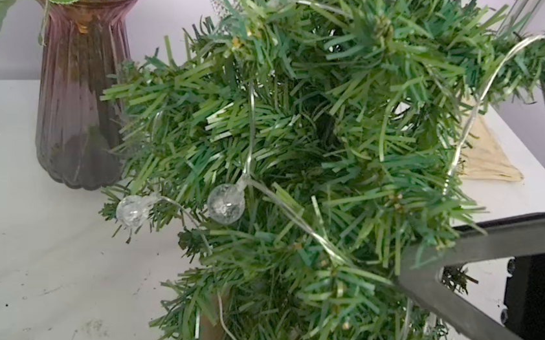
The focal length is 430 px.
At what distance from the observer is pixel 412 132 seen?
0.17 m

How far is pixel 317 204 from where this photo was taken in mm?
166

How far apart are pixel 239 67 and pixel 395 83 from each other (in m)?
0.06

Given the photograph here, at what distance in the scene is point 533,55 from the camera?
0.17 metres

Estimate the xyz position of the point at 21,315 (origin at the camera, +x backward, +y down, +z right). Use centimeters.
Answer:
(-38.6, 11.0, -20.3)

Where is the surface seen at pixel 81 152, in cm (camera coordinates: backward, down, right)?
(-43.8, -1.8, -18.1)

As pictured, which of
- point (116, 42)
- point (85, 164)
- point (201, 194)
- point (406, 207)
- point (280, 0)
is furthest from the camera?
point (85, 164)

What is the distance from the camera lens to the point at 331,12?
0.17 metres

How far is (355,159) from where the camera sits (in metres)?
0.17

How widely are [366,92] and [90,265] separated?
348 millimetres

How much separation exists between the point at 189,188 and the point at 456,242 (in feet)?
0.37

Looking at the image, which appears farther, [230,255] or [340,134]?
[230,255]

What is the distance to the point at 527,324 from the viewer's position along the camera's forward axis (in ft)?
0.57

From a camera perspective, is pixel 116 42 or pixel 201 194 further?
pixel 116 42

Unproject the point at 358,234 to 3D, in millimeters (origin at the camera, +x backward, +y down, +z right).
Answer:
(-159, 21, 32)

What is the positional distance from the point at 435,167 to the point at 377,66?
43mm

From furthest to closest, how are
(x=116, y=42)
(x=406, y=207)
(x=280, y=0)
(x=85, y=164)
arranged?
(x=85, y=164), (x=116, y=42), (x=280, y=0), (x=406, y=207)

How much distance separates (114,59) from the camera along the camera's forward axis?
393 millimetres

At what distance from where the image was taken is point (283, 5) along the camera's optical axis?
173 mm

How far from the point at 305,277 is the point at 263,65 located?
0.08 meters

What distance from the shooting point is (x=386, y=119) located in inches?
6.25

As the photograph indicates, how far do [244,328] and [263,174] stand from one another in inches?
4.38

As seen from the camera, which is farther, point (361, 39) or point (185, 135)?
point (185, 135)
